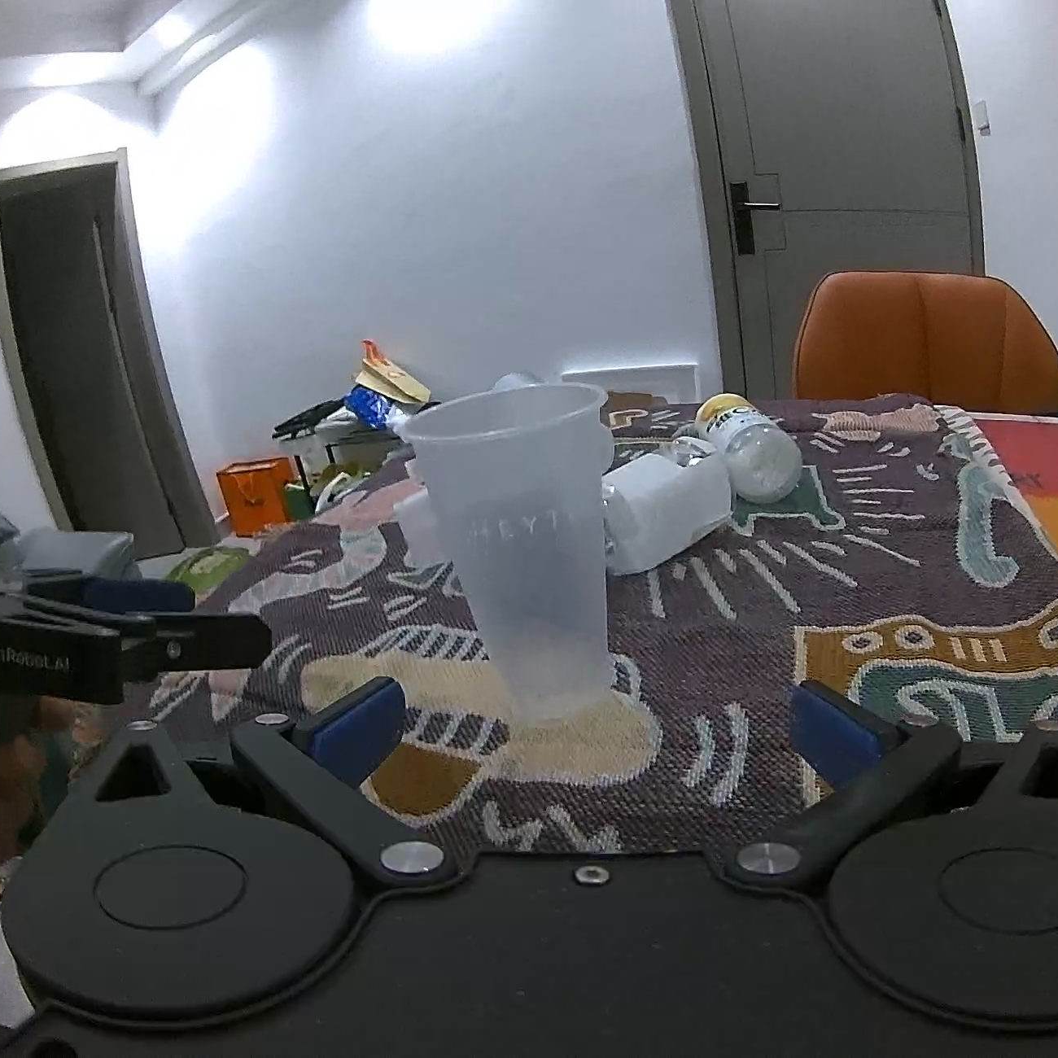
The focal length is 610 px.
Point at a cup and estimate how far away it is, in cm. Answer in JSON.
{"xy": [509, 465], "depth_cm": 22.6}
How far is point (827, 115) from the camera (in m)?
1.422
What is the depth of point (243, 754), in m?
0.073
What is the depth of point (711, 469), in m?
0.413
